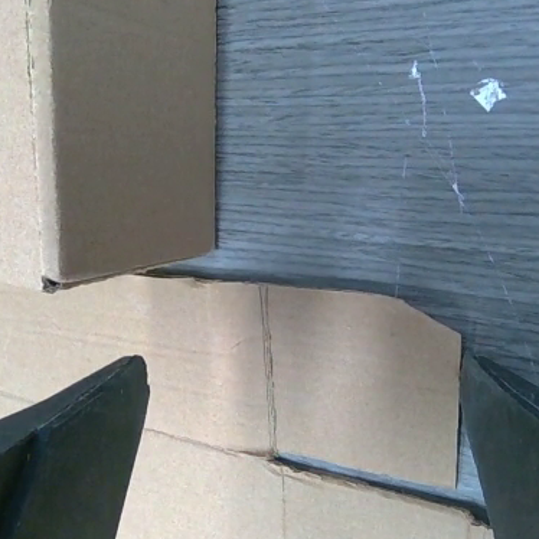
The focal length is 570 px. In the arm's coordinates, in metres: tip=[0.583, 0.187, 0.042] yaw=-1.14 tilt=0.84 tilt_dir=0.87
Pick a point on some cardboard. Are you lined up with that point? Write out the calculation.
Cardboard: at (33, 79)
Where the gripper would land if it went straight down: (328, 348)
Error right in the image ≈ -0.038 m
Error up in the image ≈ 0.067 m
Image right, in the arm's axes = (cos(yaw), sin(yaw)) = (cos(-1.14), sin(-1.14)) = (0.418, -0.909)
Image up, in the arm's axes = (-sin(yaw), cos(yaw)) = (0.909, 0.418)
Move = error right * image right + error up * image up = -0.038 * (0.418, -0.909) + 0.067 * (0.909, 0.418) = (0.045, 0.063) m
New position = tip + move = (0.583, 0.187) + (0.045, 0.063) = (0.628, 0.250) m
Distance to move = sqrt(0.045^2 + 0.063^2) = 0.077 m
Lined up (within 0.02 m)? 0.077 >= 0.02, so no
